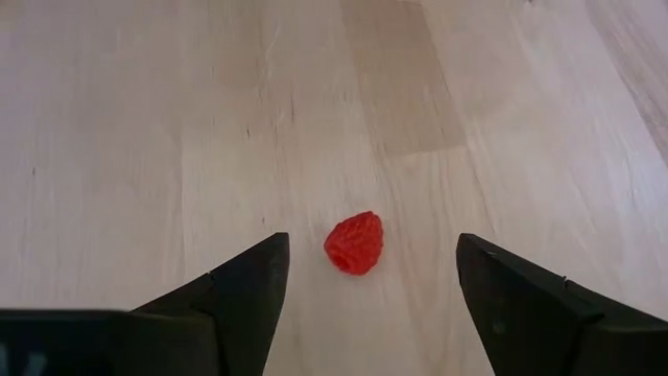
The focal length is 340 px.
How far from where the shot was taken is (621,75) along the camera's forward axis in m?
0.182

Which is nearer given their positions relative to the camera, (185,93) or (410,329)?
(410,329)

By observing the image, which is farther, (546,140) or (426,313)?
(546,140)

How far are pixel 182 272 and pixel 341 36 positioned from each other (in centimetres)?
14.6

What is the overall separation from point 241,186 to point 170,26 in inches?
4.20

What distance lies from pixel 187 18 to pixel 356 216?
5.94 inches

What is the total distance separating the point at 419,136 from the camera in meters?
0.168

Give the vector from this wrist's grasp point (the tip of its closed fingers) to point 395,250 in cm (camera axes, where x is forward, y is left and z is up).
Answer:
(4.1, -1.6, -0.7)

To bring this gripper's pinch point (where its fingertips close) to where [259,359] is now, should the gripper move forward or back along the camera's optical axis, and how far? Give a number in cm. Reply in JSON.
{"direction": "back", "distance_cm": 2.3}

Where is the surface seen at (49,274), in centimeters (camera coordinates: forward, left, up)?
(14.5, 12.5, -3.6)

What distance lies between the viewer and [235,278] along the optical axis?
74 mm

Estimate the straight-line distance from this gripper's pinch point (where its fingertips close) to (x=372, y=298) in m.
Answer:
0.043

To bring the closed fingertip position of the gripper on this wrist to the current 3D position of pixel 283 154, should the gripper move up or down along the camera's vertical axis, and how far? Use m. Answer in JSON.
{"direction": "up", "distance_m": 0.037}

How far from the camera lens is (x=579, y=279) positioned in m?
0.147

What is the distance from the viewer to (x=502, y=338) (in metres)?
0.078

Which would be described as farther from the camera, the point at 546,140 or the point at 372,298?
the point at 546,140

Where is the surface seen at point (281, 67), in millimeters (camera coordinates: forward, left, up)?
(180, 30, 66)

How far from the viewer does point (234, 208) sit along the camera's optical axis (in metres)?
0.155

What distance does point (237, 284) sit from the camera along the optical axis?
71 mm

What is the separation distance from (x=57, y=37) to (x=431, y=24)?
20.8 centimetres

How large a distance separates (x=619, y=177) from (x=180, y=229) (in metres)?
0.210

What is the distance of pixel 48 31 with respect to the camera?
186mm

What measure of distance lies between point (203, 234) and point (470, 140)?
135 mm

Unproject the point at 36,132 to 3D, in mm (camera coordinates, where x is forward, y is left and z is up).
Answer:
(166, 150, 30)

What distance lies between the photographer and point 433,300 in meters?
0.144
